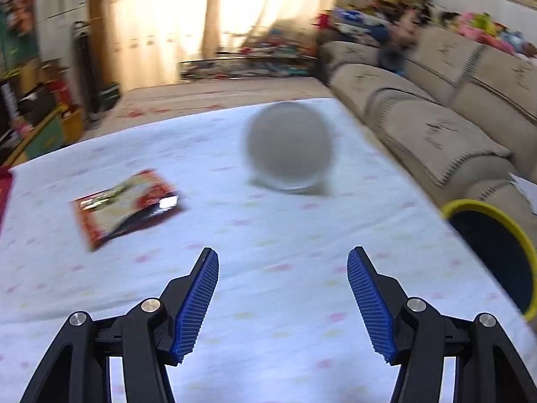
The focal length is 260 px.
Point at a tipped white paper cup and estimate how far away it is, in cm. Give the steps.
Location: (289, 146)
Opposite edges: (287, 192), (293, 102)
Apparent size = sqrt((293 - 287)^2 + (192 - 102)^2) = 90 px
Real size: about 9.2 cm
Distance = focal length * real size / apparent size = 260 * 9.2 / 90 = 26.6 cm
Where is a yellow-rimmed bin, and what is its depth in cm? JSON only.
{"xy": [491, 208], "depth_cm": 34.1}
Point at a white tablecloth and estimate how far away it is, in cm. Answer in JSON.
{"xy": [265, 340], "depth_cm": 15.9}
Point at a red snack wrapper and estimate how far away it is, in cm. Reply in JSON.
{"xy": [127, 204], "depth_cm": 23.4}
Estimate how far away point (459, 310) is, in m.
0.172
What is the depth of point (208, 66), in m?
2.229
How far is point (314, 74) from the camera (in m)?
2.296
